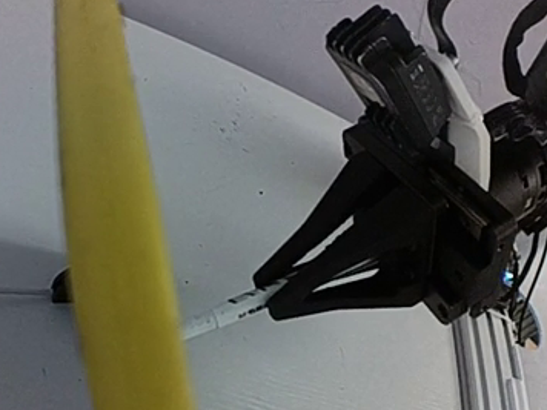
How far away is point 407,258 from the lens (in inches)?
9.46

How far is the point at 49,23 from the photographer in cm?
54.8

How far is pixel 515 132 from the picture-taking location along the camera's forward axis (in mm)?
247

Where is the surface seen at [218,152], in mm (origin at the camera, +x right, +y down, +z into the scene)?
(-55, -53, 529)

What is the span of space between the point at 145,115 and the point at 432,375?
1.253ft

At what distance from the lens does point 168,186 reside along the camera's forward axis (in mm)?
462

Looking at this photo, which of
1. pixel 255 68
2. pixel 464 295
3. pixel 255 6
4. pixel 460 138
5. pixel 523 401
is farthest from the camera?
pixel 255 68

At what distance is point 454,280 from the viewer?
235mm

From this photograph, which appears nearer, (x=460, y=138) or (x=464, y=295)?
(x=460, y=138)

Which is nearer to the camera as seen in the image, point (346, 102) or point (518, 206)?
point (518, 206)

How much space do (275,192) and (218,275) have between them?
13.6 centimetres

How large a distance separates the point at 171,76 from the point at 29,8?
195 millimetres

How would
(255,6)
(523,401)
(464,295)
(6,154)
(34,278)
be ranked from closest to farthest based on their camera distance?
(464,295)
(34,278)
(6,154)
(523,401)
(255,6)

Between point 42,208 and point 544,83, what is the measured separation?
1.151ft

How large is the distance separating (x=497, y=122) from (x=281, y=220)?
280mm

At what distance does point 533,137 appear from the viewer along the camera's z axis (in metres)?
0.244

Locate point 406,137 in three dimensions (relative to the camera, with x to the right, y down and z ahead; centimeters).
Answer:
(5.3, -2.7, 20.4)

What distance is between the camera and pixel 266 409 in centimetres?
36.2

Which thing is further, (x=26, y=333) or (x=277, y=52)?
(x=277, y=52)

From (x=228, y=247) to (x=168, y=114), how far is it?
0.172 m

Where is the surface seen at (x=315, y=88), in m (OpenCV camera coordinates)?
(0.059, -0.158, 0.700)

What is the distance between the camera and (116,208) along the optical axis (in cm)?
6.0

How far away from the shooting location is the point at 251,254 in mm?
455
